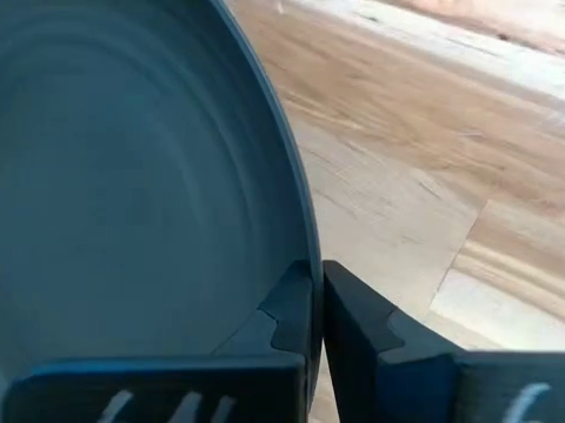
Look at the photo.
The photo places the point at (x=559, y=356) at a depth of 3.5 centimetres.
From the viewpoint of this photo, the point at (x=384, y=232) is 14.2 centimetres away.
The estimated depth of the point at (x=383, y=264) from the camera is 14.4 centimetres.
Seen from the camera, the point at (x=485, y=321) lies at a depth of 13.7 centimetres.
Of the two, the point at (x=332, y=293) and the point at (x=91, y=201), the farther is the point at (x=91, y=201).
As the crow flies, the point at (x=485, y=321) to the point at (x=91, y=201) is 15.4 centimetres.
The point at (x=281, y=337) lies at roughly 6.4 centimetres from the camera.
